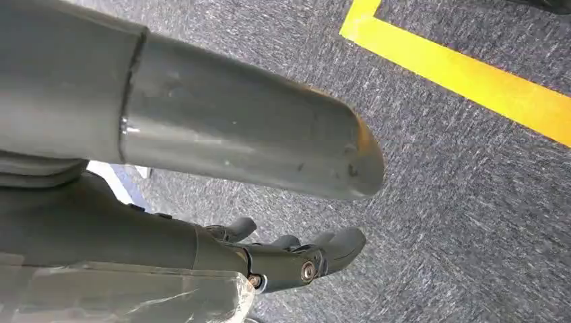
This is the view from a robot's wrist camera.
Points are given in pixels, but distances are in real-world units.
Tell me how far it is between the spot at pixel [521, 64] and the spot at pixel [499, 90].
Roughly 4.4 cm.
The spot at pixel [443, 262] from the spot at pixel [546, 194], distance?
Just about 20.2 cm.
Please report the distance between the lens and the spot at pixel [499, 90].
About 45.7 cm from the camera.
